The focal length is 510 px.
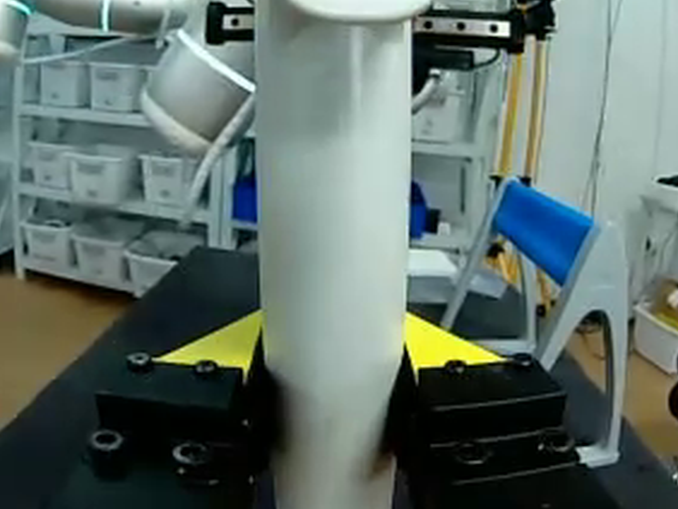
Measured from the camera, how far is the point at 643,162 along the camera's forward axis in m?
2.650

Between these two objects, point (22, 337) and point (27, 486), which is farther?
point (22, 337)

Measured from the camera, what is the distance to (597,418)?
0.562m

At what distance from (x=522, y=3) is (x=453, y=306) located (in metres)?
1.624

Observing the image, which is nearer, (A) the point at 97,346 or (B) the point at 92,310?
(A) the point at 97,346

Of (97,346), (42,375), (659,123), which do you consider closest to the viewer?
(97,346)

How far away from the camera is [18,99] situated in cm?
215.1

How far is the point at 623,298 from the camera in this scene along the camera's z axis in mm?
413

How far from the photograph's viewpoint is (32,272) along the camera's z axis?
2.543 m

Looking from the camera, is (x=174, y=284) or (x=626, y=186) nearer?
(x=174, y=284)

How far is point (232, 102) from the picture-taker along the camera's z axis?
1.247 ft

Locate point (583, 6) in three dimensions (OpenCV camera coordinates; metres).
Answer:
(1.420, -1.345, 2.399)

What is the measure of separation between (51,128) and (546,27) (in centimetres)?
276.1

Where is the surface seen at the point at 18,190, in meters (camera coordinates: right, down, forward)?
(-1.697, -0.247, 2.297)

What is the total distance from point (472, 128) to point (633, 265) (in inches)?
56.47

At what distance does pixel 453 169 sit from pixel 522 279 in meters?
2.044

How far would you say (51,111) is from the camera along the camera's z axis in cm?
216.6

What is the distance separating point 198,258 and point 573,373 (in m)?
0.753

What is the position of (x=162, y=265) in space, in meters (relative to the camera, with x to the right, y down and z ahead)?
(-0.787, 0.072, 2.194)

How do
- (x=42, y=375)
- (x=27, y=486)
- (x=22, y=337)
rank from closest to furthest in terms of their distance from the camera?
1. (x=27, y=486)
2. (x=42, y=375)
3. (x=22, y=337)

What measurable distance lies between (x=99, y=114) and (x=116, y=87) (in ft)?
0.502

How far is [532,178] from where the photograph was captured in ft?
7.574

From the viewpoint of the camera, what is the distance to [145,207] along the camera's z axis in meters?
2.279
